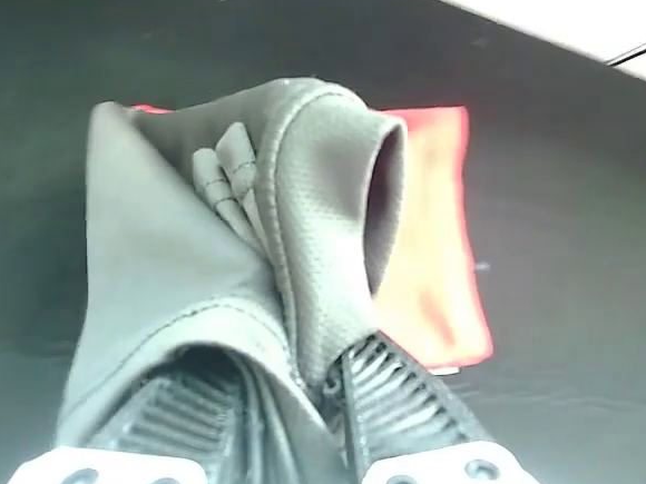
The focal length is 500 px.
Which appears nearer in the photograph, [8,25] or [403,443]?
[403,443]

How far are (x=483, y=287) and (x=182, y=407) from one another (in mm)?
304

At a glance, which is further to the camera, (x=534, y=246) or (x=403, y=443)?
(x=534, y=246)

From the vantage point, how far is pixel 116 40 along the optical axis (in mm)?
311

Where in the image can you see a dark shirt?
(186,250)

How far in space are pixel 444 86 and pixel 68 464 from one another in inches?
14.62

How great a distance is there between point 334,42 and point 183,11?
105 mm

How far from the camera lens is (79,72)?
0.30 m

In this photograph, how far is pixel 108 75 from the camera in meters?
0.31

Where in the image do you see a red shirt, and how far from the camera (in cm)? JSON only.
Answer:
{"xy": [436, 250], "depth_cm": 34.6}

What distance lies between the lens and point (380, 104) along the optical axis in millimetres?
368

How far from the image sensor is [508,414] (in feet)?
1.18

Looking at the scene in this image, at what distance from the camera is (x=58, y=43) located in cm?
29.9

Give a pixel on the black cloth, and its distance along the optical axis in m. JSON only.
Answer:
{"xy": [586, 250], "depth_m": 0.413}

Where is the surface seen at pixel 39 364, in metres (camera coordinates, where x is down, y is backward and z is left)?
(0.064, -0.268, 0.148)

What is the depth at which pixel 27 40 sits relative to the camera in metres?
0.29

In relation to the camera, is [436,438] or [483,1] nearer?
[436,438]

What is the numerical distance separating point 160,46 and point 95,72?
44 millimetres

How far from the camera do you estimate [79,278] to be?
28.1cm

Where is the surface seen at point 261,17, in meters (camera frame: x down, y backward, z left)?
(-0.155, -0.348, 0.043)
